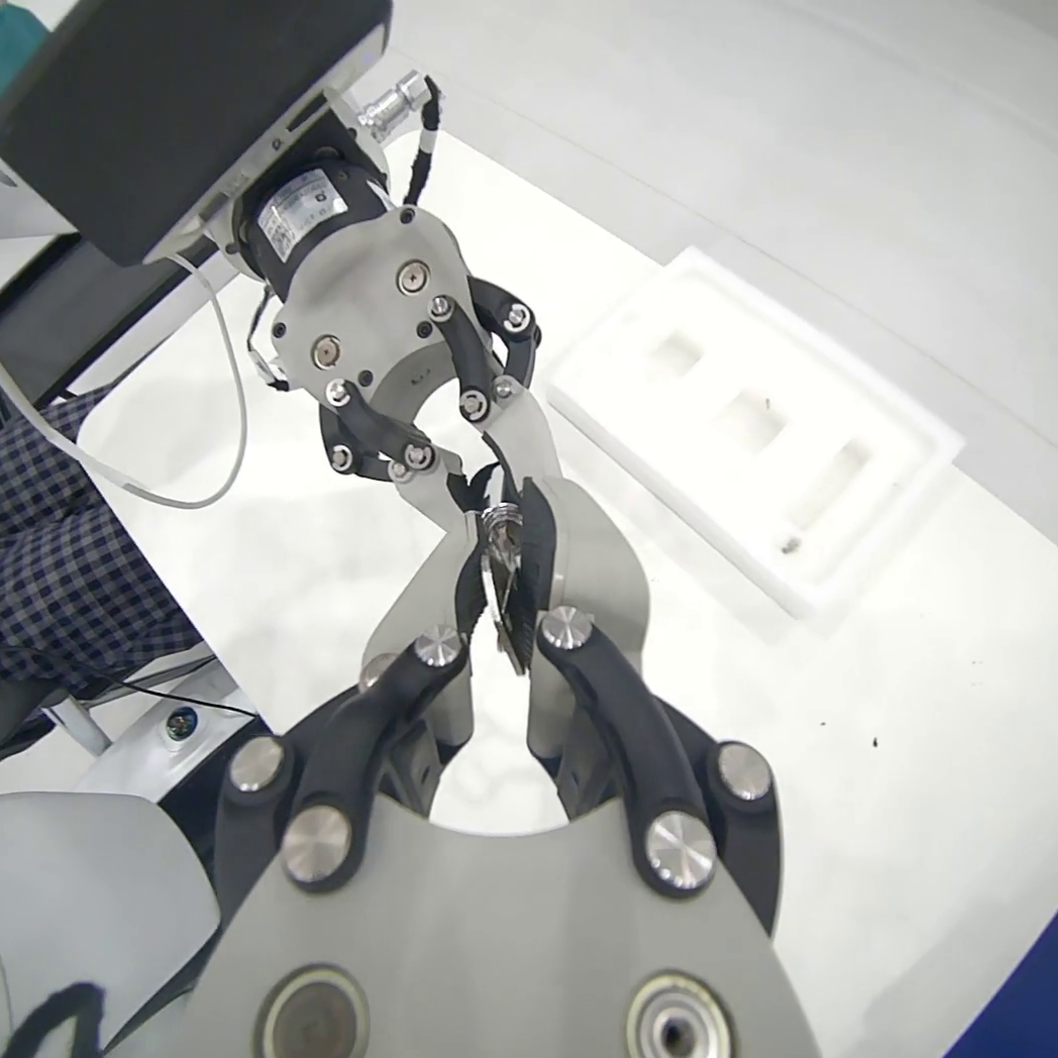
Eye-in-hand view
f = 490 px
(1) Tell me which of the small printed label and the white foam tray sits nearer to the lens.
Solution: The small printed label.
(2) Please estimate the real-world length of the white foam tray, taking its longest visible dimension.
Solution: 31.3 cm.
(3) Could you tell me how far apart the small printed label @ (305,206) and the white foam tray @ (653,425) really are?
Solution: 33.3 cm.
